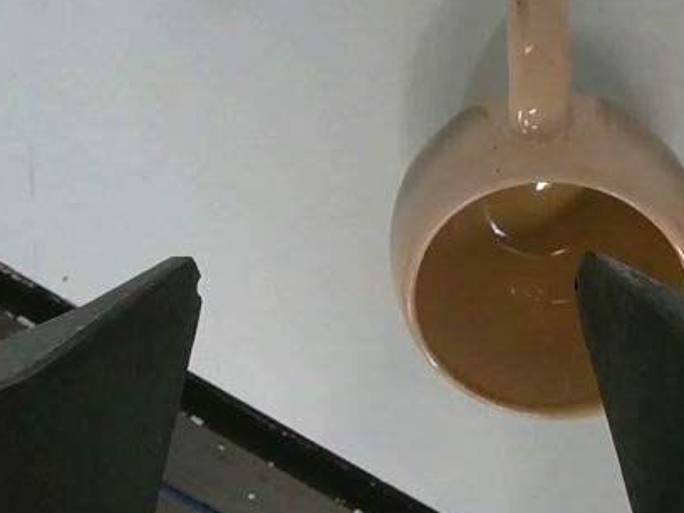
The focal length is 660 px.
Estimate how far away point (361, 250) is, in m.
0.291
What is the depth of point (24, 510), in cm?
7.9
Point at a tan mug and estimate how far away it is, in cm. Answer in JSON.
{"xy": [542, 176], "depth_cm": 17.3}
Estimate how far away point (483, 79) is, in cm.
25.1
